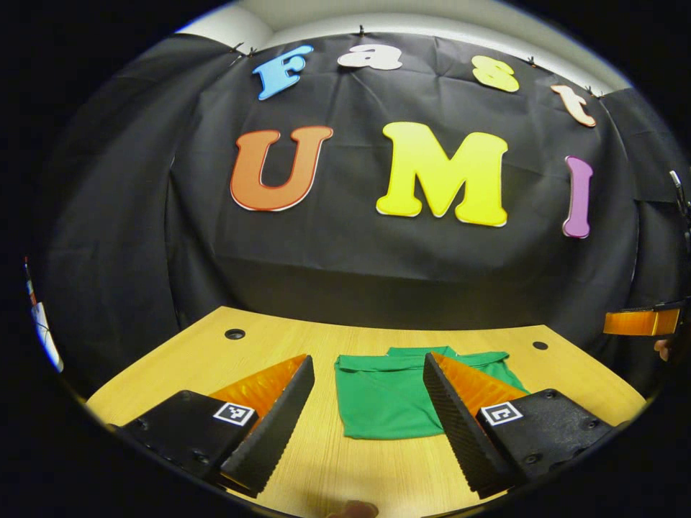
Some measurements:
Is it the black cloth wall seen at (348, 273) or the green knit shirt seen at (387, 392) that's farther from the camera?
the black cloth wall
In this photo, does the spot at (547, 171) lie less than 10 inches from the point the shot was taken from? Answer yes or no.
no
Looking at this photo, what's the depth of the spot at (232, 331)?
19.8 inches
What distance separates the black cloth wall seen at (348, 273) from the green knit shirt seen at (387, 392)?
13.3 inches
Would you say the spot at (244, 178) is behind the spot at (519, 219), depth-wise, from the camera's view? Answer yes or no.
yes
